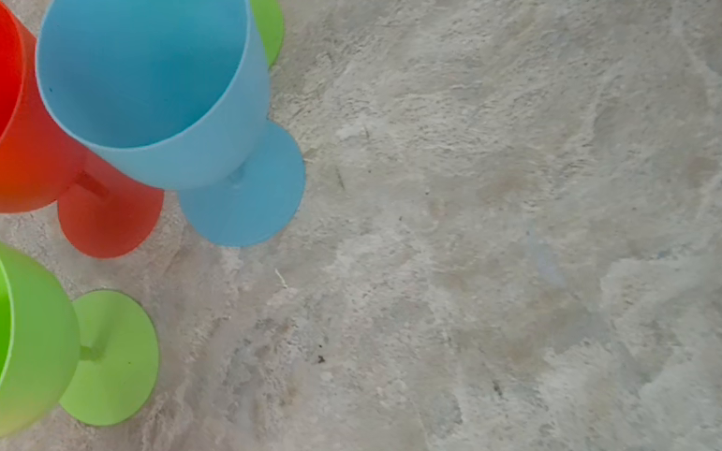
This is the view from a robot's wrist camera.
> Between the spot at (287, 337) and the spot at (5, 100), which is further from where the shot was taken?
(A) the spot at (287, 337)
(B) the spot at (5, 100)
A
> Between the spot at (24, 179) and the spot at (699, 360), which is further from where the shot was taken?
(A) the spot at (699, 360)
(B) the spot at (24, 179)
A
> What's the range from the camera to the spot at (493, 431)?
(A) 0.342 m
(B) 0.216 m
A
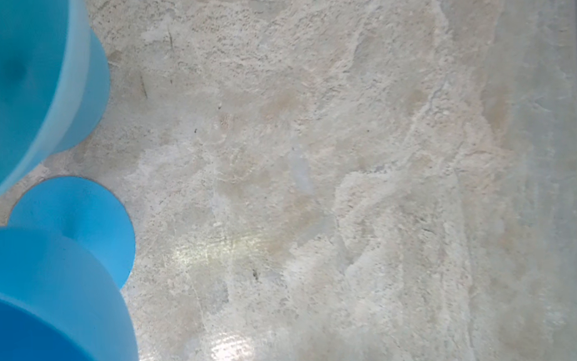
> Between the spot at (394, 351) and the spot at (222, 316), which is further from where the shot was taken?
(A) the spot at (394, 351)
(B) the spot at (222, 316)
A
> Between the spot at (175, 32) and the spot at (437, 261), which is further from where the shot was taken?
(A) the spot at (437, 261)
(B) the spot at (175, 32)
A
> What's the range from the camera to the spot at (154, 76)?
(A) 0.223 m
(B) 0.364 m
A
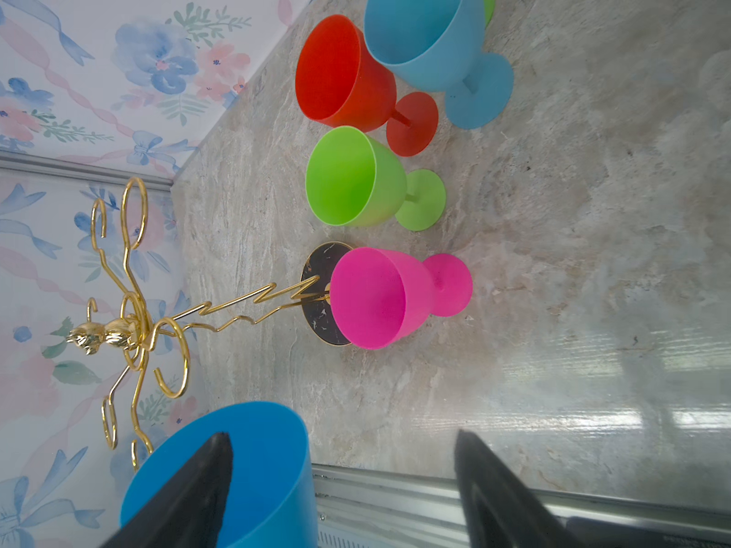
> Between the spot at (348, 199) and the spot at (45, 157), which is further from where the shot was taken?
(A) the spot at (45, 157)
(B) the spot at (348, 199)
A
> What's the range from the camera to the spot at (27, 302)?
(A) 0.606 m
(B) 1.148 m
A
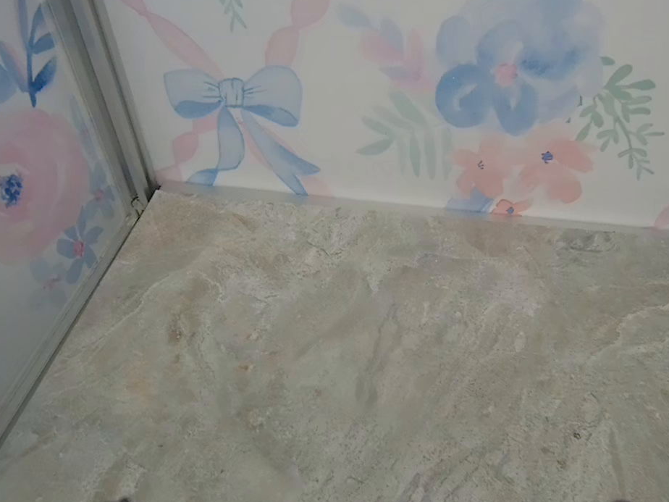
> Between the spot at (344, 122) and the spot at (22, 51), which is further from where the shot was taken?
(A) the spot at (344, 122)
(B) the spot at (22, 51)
A
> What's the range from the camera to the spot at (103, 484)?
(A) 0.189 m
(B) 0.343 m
B
